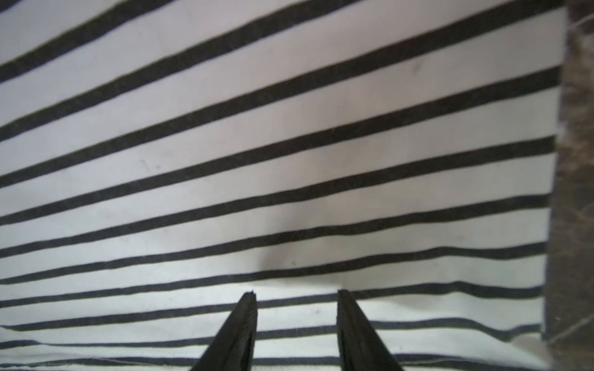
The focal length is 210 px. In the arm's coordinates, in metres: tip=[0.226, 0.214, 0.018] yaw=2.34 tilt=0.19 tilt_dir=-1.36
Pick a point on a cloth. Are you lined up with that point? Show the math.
Cloth: pixel (287, 150)
Going straight down, the gripper lands at: (301, 284)
Offset right in the picture ≈ -0.006 m
Offset up in the picture ≈ 0.064 m
Picture right, in the arm's axes = (cos(yaw), sin(yaw)) = (cos(2.34), sin(2.34)) = (-0.696, 0.718)
Picture up, in the arm's axes = (-sin(yaw), cos(yaw)) = (-0.718, -0.696)
Move = offset right * picture right + offset up * picture up = -0.006 * (-0.696, 0.718) + 0.064 * (-0.718, -0.696) = (-0.042, -0.049) m
Target = tip + move = (0.226, 0.214) + (-0.042, -0.049) = (0.184, 0.165) m
Distance to move = sqrt((-0.042)^2 + (-0.049)^2) = 0.065 m
Lined up (within 0.02 m)? 0.065 >= 0.02, so no
